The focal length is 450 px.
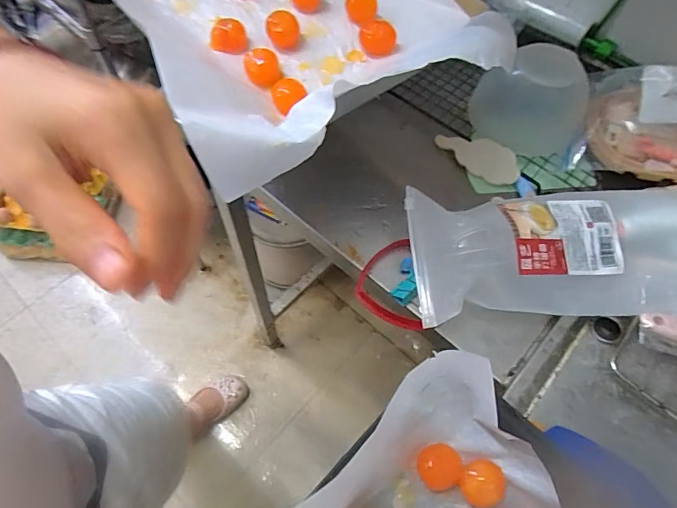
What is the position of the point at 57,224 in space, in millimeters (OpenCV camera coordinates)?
(-104, -11, 160)

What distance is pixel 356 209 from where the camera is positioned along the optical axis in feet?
1.575

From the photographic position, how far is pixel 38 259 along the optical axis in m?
1.341

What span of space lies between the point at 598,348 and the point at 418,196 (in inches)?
8.37

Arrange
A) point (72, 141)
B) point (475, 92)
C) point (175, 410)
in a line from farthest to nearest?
1. point (175, 410)
2. point (475, 92)
3. point (72, 141)

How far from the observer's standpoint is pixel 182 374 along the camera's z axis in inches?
48.29

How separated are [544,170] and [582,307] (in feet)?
0.550

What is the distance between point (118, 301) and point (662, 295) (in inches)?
51.20

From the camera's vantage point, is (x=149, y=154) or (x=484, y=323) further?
(x=484, y=323)

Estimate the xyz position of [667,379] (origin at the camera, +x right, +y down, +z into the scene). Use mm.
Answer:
(286, 109, 406)

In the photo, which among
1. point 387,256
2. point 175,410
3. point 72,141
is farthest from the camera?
point 175,410

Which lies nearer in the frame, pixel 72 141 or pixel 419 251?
pixel 72 141

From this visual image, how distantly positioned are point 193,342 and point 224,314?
11.8cm

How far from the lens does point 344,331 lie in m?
1.320

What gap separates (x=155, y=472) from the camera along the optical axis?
53.0cm

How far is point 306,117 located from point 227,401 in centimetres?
102.5

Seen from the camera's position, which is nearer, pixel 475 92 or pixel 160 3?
pixel 160 3

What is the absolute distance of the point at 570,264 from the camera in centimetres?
41.2

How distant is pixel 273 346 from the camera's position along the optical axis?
4.249 feet

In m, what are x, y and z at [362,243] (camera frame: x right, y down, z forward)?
(0.025, -0.011, 0.466)

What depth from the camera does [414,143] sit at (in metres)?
0.542

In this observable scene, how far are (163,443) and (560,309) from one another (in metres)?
0.500

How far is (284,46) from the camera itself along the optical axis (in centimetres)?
39.8
